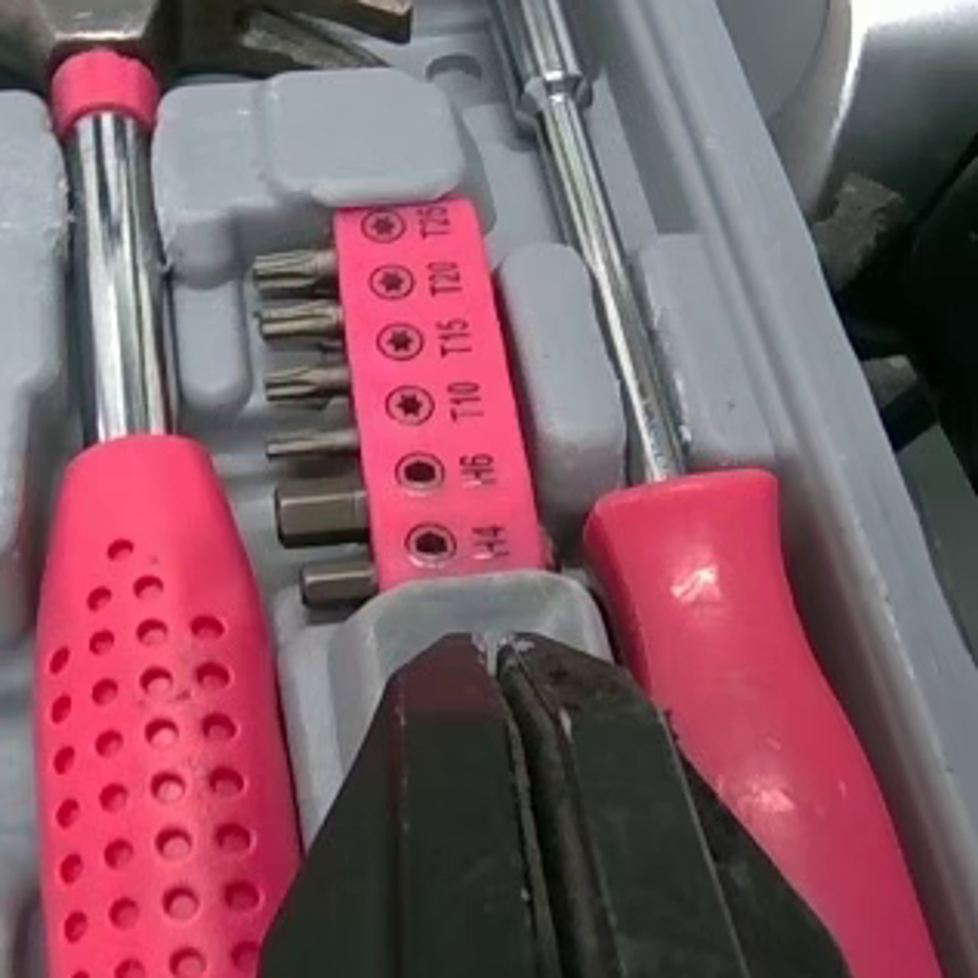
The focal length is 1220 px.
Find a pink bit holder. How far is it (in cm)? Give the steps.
Pixel: (418, 384)
Edges: (354, 400), (513, 379)
Apparent size = sqrt((513 - 354)**2 + (400 - 379)**2) = 160 px
Physical size ~ 1.5 cm
Depth = focal length * physical size / apparent size = 1220 * 1.5 / 160 = 11.4 cm
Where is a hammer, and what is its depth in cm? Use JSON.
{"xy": [94, 7], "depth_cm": 14.0}
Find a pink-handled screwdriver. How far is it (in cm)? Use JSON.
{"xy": [757, 714], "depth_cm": 10.4}
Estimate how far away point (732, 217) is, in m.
0.131
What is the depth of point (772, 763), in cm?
10.2
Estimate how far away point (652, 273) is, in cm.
12.8
